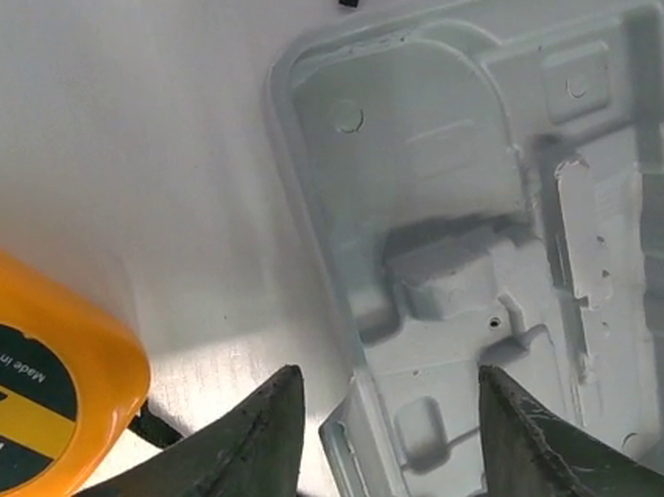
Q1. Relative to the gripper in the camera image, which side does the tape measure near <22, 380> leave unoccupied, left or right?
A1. right

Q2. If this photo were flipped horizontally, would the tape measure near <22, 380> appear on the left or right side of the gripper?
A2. right

